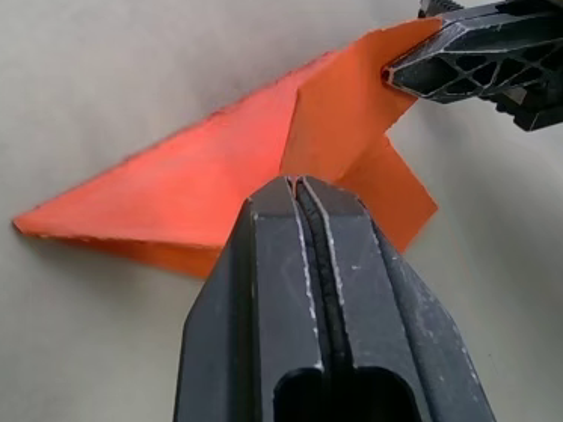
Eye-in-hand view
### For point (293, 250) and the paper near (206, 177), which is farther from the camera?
The paper near (206, 177)

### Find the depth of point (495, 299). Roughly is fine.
24 centimetres

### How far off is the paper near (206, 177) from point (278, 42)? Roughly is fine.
7 centimetres

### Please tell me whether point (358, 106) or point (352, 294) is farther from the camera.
Point (358, 106)

